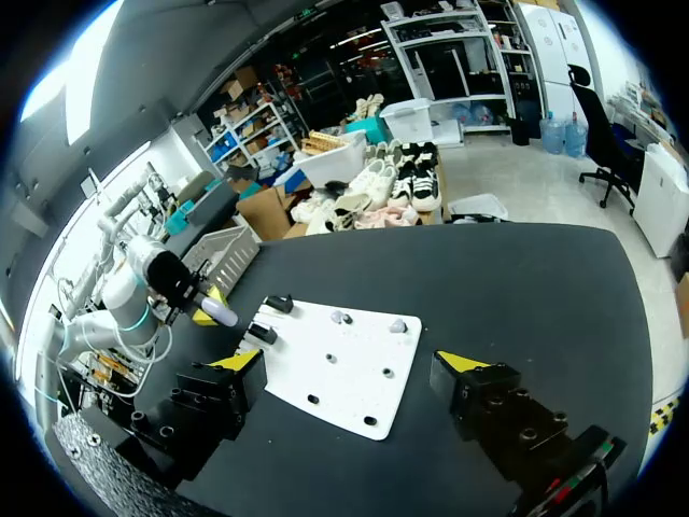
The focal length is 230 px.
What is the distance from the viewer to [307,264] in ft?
1.509

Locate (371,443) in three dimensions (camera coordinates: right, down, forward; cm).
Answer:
(2.5, 19.2, 19.8)

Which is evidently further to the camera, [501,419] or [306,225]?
[306,225]

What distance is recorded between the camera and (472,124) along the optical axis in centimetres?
212.2

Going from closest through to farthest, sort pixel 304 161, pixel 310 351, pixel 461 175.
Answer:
pixel 310 351, pixel 304 161, pixel 461 175

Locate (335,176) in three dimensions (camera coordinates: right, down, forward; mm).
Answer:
(-81, -548, 1238)

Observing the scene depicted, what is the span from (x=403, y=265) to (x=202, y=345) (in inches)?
18.58

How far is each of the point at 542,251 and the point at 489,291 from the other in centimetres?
12.1

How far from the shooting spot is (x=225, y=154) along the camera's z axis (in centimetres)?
361.2

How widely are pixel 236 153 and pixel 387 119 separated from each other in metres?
3.850

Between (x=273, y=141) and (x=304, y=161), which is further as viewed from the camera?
(x=273, y=141)

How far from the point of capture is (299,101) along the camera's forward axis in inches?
110.60

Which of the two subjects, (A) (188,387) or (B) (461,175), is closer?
(A) (188,387)

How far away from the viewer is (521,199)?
1.299 meters

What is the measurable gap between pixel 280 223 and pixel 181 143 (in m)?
4.199

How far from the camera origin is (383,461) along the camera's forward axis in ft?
0.585

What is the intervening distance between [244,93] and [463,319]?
4165 millimetres

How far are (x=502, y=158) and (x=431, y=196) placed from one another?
1.808 meters

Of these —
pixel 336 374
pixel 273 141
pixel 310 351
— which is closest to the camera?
pixel 336 374

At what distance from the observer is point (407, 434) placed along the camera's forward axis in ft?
0.626

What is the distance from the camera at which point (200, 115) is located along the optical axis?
3.431 meters

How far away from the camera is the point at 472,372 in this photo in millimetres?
78

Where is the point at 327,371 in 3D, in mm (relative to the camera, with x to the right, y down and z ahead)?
(-28, 131, 275)
